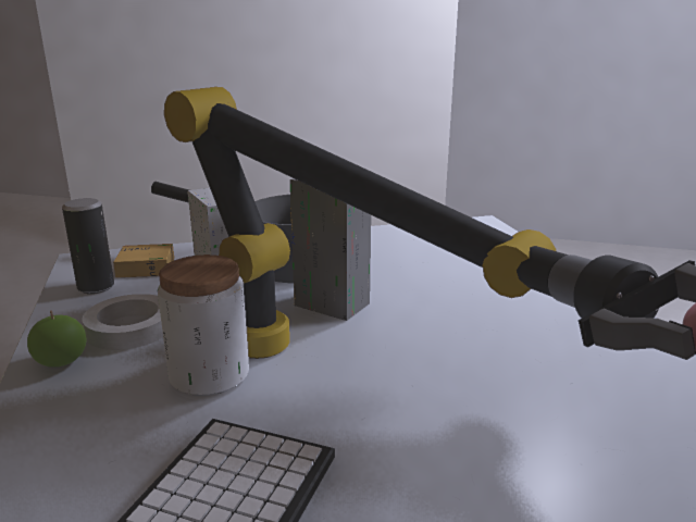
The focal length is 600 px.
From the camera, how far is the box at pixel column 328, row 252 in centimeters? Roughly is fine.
79 centimeters.
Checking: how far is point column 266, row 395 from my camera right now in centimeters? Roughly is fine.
66 centimeters.
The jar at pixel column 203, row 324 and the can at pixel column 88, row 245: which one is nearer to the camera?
The jar.
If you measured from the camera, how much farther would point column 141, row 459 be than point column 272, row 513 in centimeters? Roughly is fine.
8 centimeters.
